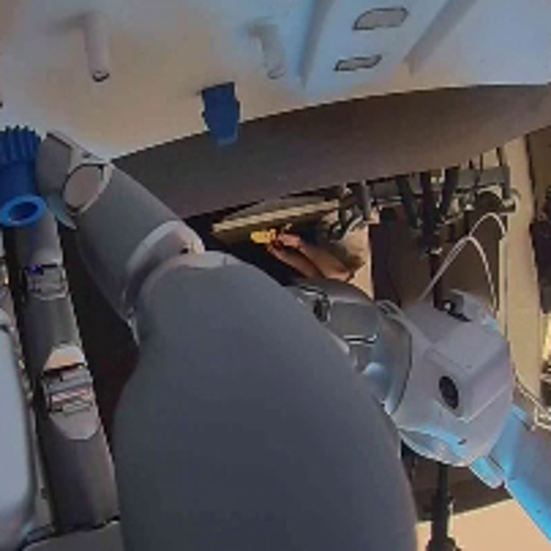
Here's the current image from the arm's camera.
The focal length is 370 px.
<question>What distance is point 222,154 from the camera at, in meters? Tell me briefly.</question>
<answer>Close to 0.322 m.</answer>
<question>What depth would a depth sensor at the camera report for point 252,72, in meters? Tell me briefly.</question>
<answer>Around 0.187 m.</answer>
<question>I want to know how far point 189,58 is from the camera. Measure in meters. Tell me briefly.</question>
<answer>Maybe 0.157 m.</answer>
<question>Say the depth of point 290,105. Measure in meters. Tell me briefly.</question>
<answer>0.242 m.</answer>
<question>Can you tell if point 405,58 is closer to the camera than point 143,162?</question>
<answer>Yes</answer>
<question>At what distance from the camera does point 75,42 appear, in meters? Tell me briefly.</question>
<answer>Approximately 0.114 m.</answer>
<question>What's the as-the-crow-flies distance from point 222,154 to point 405,58, in meters? Tell me briefly.</question>
<answer>0.172 m</answer>
